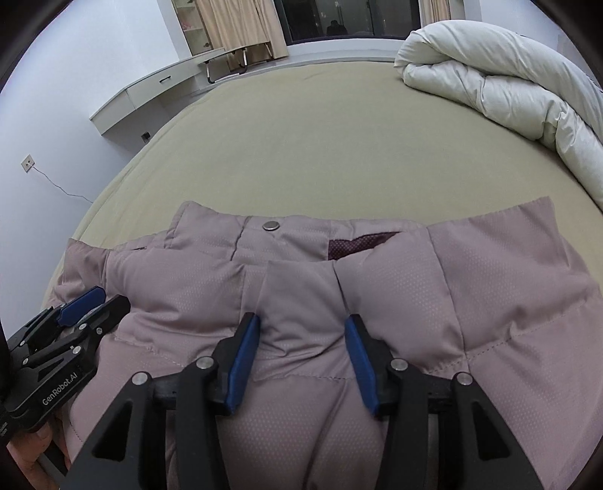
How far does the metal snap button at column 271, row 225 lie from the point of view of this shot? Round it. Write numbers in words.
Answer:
Eighteen centimetres
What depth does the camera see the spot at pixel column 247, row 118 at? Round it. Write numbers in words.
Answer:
Forty-five centimetres
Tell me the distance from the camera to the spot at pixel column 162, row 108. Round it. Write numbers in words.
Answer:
One hundred fifty-eight centimetres
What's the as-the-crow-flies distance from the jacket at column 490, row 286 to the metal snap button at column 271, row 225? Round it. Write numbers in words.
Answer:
Seventeen centimetres
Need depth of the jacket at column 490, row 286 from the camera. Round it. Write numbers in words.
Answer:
Eleven centimetres
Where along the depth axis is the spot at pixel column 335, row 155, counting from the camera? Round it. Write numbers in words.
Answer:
Twenty-eight centimetres
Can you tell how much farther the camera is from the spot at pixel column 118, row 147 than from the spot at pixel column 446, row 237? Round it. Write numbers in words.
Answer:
One hundred twelve centimetres
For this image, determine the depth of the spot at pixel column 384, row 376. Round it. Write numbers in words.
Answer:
Eight centimetres
